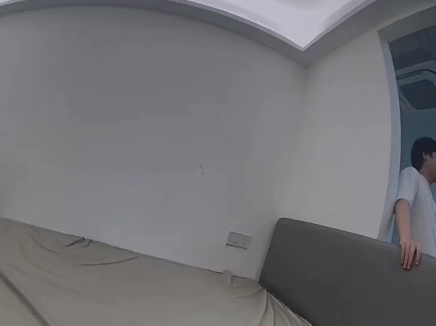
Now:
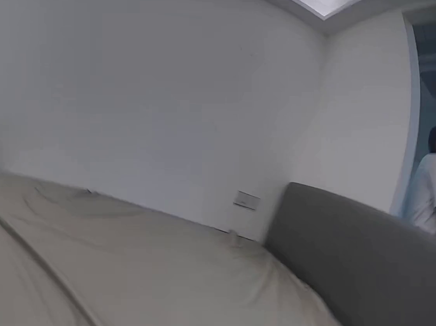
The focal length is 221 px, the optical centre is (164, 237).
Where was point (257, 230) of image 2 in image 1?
[250, 269]
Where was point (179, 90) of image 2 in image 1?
[167, 136]
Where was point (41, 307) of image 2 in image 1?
out of view
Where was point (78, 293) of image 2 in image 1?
out of view
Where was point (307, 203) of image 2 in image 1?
[298, 238]
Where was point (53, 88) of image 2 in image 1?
[47, 136]
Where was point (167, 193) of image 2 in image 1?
[160, 238]
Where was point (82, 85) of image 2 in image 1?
[74, 133]
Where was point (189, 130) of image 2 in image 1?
[178, 175]
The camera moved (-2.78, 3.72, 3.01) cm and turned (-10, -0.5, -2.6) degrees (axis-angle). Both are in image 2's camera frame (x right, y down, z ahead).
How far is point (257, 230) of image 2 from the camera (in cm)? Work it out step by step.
Match in image 1: (250, 269)
Lens distortion: too large to triangulate
Depth ≈ 156.6 cm
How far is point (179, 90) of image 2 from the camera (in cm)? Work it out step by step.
Match in image 1: (167, 136)
Lens distortion: too large to triangulate
Depth ≈ 119.3 cm
